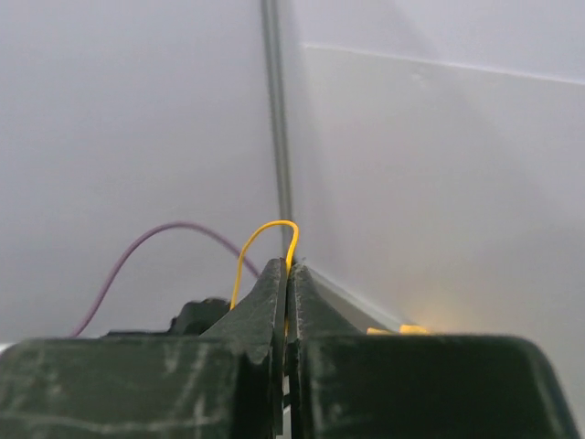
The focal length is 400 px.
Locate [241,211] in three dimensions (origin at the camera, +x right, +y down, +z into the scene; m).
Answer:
(-0.129, -0.020, 1.009)

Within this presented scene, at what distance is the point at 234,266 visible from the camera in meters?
1.06

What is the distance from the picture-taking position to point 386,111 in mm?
744

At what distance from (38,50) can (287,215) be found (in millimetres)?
670

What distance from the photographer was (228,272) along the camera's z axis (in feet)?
3.48

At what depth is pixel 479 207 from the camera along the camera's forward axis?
0.67 metres

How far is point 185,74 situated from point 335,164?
1.210 feet

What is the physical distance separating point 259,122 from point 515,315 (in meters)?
0.67

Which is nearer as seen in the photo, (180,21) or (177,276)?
(180,21)

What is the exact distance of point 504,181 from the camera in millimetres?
621

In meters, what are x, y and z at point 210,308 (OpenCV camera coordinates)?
(-0.094, 0.103, 0.456)

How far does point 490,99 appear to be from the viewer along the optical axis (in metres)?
0.59

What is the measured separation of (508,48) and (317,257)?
0.69m

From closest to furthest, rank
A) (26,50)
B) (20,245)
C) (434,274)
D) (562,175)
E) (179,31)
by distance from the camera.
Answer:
1. (562,175)
2. (26,50)
3. (20,245)
4. (179,31)
5. (434,274)

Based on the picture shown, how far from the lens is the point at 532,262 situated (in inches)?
24.97

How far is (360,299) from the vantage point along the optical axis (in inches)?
40.18

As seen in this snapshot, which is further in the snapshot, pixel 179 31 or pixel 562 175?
pixel 179 31
